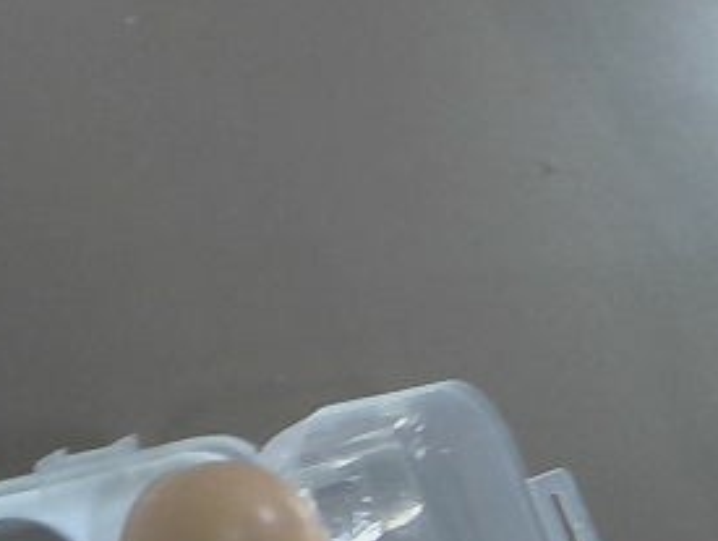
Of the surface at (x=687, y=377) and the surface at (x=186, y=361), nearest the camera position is the surface at (x=186, y=361).
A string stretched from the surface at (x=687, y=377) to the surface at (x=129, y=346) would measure 325 millimetres.
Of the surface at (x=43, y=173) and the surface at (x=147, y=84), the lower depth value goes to the surface at (x=43, y=173).
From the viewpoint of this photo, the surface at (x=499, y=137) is 577 millimetres away.
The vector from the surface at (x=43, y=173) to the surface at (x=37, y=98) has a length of 28 millimetres.
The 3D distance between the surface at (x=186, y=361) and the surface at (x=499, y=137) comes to 259 millimetres.
